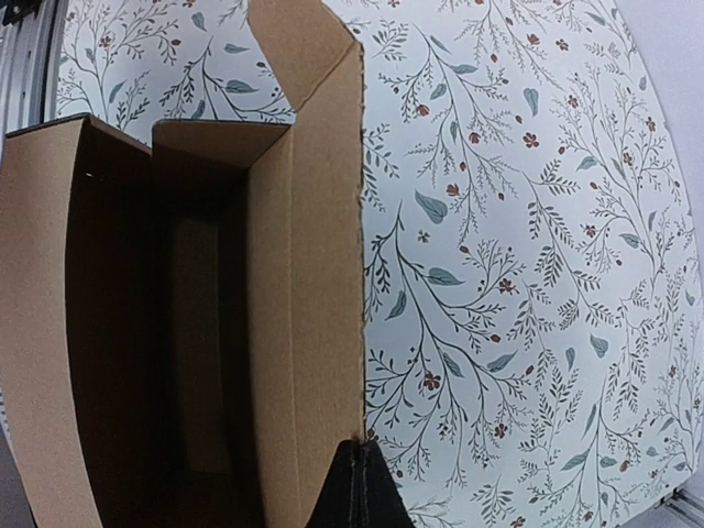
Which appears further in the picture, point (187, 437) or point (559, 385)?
point (559, 385)

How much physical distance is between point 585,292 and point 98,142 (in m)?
0.400

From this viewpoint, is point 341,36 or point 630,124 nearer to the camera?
point 341,36

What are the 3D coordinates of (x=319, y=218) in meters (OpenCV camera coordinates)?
(-0.011, -0.014, 0.118)

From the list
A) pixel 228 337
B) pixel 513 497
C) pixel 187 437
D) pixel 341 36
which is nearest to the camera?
pixel 341 36

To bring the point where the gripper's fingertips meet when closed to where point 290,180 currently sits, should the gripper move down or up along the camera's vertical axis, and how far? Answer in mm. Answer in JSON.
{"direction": "up", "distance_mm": 85}

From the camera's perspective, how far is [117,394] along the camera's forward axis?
178 mm

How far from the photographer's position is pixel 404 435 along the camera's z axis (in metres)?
0.308

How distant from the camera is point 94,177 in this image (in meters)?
0.160

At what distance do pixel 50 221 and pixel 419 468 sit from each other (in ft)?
1.101

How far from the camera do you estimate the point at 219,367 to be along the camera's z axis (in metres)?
0.294

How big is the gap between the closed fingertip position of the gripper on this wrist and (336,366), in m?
0.026

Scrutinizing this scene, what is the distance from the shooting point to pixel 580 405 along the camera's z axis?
1.043ft

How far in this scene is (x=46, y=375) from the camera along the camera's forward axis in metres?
0.117

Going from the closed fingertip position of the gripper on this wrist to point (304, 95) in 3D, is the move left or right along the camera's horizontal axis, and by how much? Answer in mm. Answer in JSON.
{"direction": "left", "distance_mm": 20}

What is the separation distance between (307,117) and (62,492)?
20.2 cm

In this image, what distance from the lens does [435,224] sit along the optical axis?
1.030ft

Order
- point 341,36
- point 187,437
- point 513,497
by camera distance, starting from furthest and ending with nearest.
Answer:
point 513,497 → point 187,437 → point 341,36

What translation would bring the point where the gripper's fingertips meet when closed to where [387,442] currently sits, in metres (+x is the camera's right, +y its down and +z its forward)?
(0.029, 0.108, 0.213)

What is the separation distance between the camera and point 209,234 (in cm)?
29.8

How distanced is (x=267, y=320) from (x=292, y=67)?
111 mm

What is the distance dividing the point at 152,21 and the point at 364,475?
0.439 metres

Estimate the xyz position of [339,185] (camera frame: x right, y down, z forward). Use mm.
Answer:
(-4, -22, 106)

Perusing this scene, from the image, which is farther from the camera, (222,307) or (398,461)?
(398,461)

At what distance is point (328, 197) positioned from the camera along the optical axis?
0.369ft

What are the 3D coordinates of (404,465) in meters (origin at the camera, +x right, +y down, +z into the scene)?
(0.046, 0.186, 0.307)

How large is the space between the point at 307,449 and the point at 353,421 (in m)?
0.045
